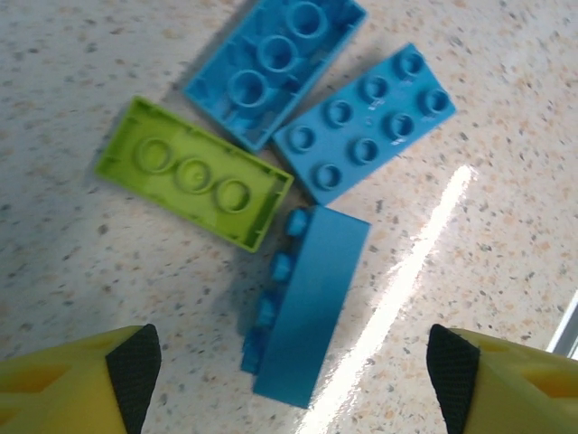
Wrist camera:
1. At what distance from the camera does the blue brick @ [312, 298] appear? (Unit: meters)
0.112 meters.
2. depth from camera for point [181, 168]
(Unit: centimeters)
12.6 centimeters.
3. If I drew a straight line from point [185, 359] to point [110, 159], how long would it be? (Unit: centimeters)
8.1 centimeters.
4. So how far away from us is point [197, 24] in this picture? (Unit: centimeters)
14.0 centimeters.
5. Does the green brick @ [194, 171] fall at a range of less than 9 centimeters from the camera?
No.
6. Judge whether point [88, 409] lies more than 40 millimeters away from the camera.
Yes.
